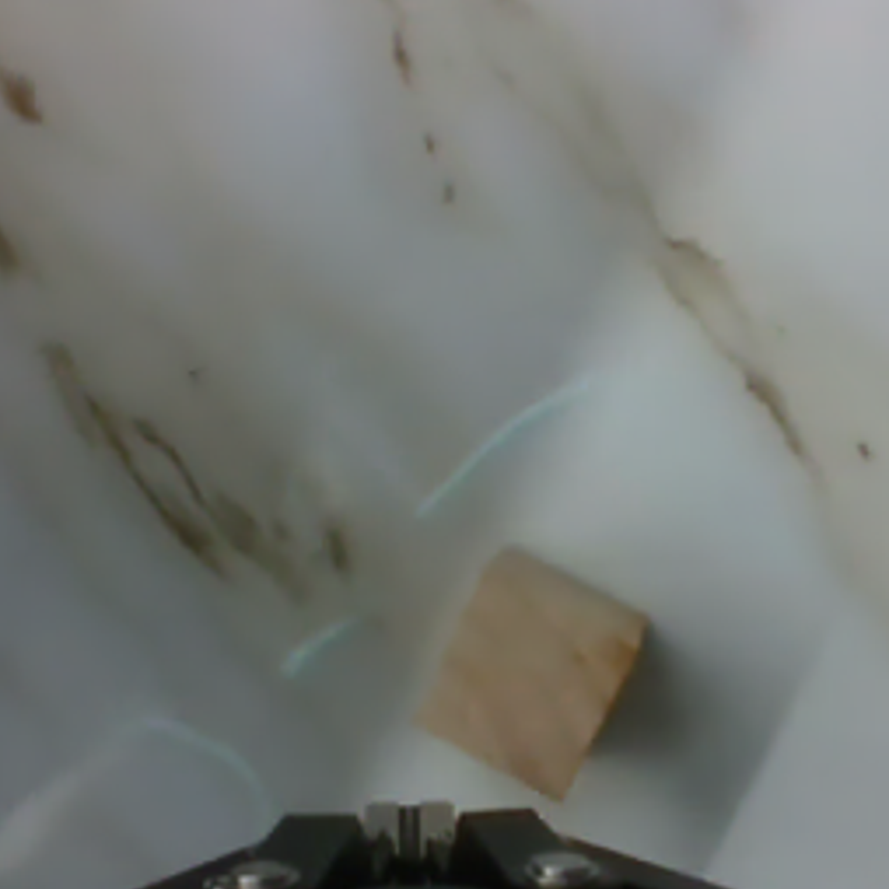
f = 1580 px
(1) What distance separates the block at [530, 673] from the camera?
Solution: Approximately 27.1 cm
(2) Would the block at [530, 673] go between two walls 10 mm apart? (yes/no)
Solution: No
